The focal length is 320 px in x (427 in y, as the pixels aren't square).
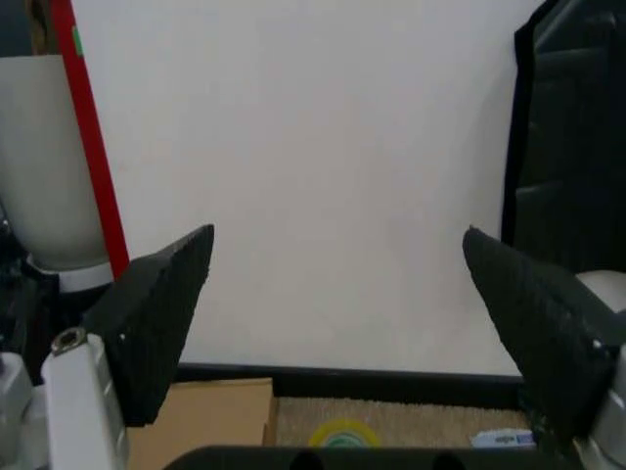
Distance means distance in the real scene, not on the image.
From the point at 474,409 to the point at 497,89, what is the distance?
38.1cm

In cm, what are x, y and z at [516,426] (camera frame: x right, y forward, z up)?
(32.9, 50.6, -22.7)

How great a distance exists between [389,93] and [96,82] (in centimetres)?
43.5

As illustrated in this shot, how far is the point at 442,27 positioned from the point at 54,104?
30.82 inches

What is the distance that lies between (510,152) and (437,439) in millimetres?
341

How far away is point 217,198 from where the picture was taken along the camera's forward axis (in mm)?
501

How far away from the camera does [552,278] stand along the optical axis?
8.5cm

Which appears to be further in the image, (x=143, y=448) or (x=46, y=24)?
(x=46, y=24)

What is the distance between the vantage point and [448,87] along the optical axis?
1.377 feet

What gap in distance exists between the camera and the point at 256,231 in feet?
1.672

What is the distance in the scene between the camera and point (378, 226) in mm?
483

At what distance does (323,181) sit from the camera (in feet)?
1.557

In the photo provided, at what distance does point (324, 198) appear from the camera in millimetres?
481

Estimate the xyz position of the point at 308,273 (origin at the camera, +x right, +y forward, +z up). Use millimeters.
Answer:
(-6, 518, -44)

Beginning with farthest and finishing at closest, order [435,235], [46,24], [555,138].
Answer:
[46,24], [435,235], [555,138]

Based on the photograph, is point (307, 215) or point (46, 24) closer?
point (307, 215)

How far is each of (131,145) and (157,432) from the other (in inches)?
13.27

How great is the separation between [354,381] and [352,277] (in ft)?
0.472

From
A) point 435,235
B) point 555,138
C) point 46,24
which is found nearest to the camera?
point 555,138

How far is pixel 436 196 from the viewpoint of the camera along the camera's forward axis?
460mm

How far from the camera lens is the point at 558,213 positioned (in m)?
0.413

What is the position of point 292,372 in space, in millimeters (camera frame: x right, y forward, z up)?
(-34, 561, -179)

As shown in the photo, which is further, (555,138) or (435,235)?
(435,235)
